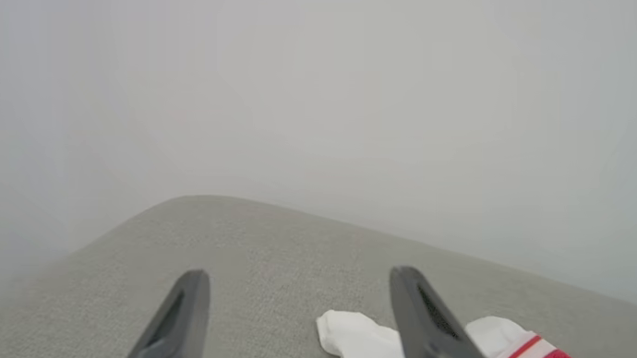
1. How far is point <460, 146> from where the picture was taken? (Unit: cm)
62.2 cm.
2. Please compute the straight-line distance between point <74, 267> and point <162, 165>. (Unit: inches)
15.2 in.
